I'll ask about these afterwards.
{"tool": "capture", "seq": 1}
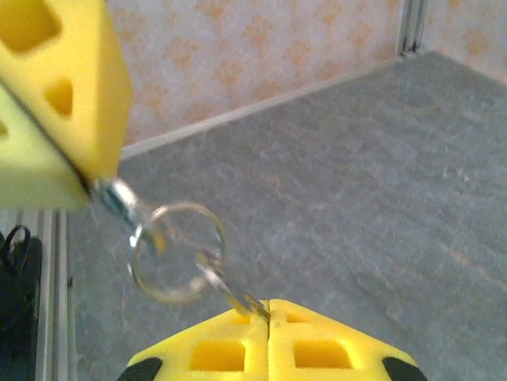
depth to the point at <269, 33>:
641 mm
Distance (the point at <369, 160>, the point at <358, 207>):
91 mm
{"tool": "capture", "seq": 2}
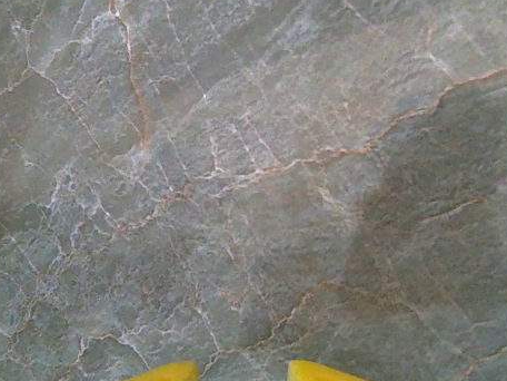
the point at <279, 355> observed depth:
101 mm
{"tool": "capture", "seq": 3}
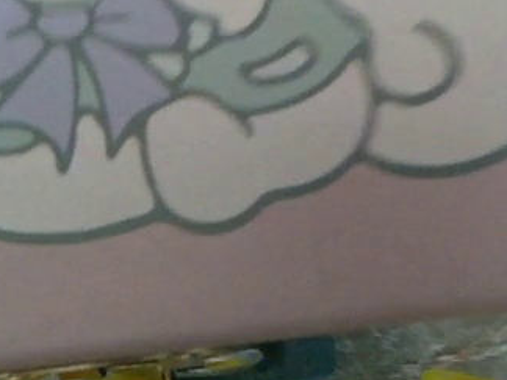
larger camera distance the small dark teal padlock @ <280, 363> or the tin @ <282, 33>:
the small dark teal padlock
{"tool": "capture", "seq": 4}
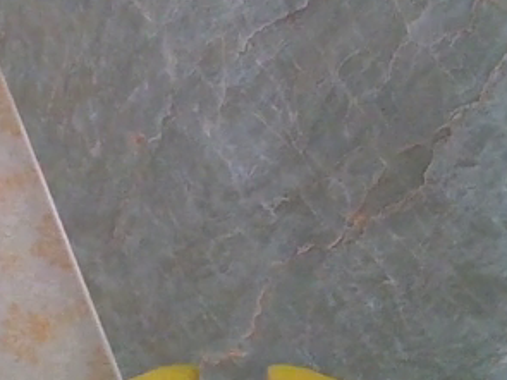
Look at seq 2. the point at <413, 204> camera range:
87 mm
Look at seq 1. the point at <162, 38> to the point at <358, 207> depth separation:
146 mm
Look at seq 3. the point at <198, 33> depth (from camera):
51 mm
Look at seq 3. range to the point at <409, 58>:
48 mm
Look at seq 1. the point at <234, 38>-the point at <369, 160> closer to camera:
the point at <369, 160>
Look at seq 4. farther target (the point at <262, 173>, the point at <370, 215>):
the point at <262, 173>
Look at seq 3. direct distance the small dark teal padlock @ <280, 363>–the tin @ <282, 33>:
76 mm
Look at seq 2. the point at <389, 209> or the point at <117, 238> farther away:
the point at <117, 238>
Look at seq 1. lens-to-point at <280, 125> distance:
579 mm
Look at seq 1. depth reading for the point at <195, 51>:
615 mm
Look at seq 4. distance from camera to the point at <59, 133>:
519 mm
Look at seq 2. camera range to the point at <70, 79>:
116 mm
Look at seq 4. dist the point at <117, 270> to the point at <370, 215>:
270 mm
